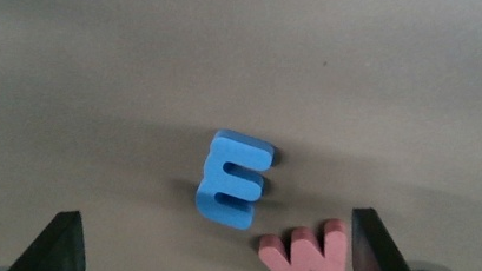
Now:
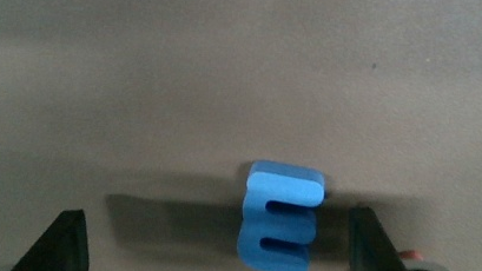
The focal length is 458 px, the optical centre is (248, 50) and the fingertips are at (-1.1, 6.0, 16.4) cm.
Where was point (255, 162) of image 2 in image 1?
[219, 129]
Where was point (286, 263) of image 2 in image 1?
[235, 216]
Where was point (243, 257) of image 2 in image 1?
[199, 206]
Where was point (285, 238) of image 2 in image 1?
[236, 195]
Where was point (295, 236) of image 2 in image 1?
[244, 193]
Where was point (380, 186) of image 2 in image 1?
[319, 160]
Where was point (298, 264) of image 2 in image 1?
[244, 218]
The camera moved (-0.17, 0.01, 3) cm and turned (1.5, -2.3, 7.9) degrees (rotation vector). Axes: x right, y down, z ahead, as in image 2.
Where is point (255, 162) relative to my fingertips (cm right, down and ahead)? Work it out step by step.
Match in image 1: (219, 129)
Lens distortion: small
With the camera's turn undone = (219, 129) rotated by (-1.5, 2.3, -7.9) degrees = (249, 143)
Shift in y = 143 - 162 = -19 px
Pixels from centre = 143 - 50 = 93 px
Depth = (focal length * move down - pixels from centre * move ahead) / shift = (458 * 0.01 - 93 * 3) / (-19) = (4.58 - 279) / (-19) = -274.42 / (-19) = 14.4 cm
Right of the camera = (x - centre x) * depth / focal length = (255 - 248) * 14.4 / 458 = 0.2 cm
Down from the camera = (y - centre y) * depth / focal length = (162 - 50) * 14.4 / 458 = 3.5 cm
From the fingertips = (right, down, depth) - fingertips = (0.2, 3.5, 14.4) - (-1.1, 6.0, 16.4) = (1.3, -2.5, -2.0) cm
Between the fingers? no
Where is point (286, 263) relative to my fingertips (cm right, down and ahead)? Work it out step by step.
Match in image 1: (235, 216)
Lens distortion: small
With the camera's turn undone = (235, 216) rotated by (-1.5, 2.3, -7.9) degrees = (277, 229)
Shift in y = 229 - 263 = -34 px
Pixels from centre = 229 - 50 = 179 px
Depth = (focal length * move down - pixels from centre * move ahead) / shift = (458 * 0.01 - 179 * 3) / (-34) = (4.58 - 537) / (-34) = -532.42 / (-34) = 15.7 cm
Right of the camera = (x - centre x) * depth / focal length = (286 - 248) * 15.7 / 458 = 1.3 cm
Down from the camera = (y - centre y) * depth / focal length = (263 - 50) * 15.7 / 458 = 7.3 cm
From the fingertips = (right, down, depth) - fingertips = (1.3, 7.3, 15.7) - (-1.1, 6.0, 16.4) = (2.4, 1.3, -0.7) cm
Between the fingers? maybe
